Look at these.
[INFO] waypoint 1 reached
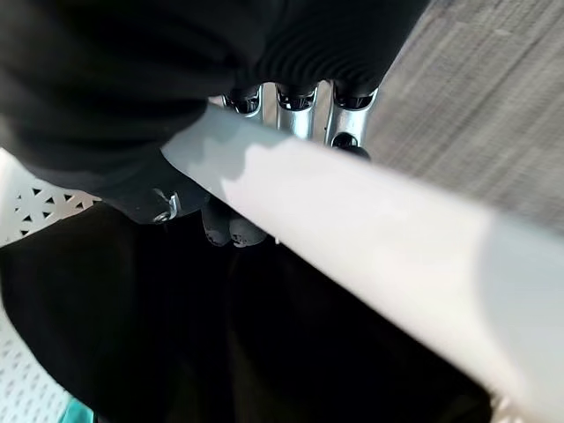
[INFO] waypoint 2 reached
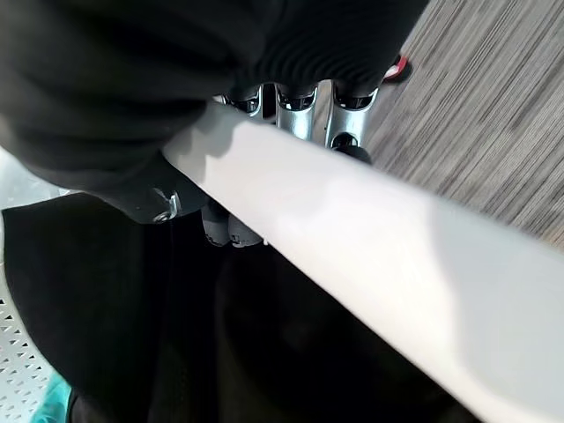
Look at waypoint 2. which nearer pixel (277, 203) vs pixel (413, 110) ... pixel (277, 203)
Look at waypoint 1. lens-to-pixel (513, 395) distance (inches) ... 2.0
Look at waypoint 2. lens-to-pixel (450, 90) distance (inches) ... 28.9
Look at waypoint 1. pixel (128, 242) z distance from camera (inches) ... 4.9
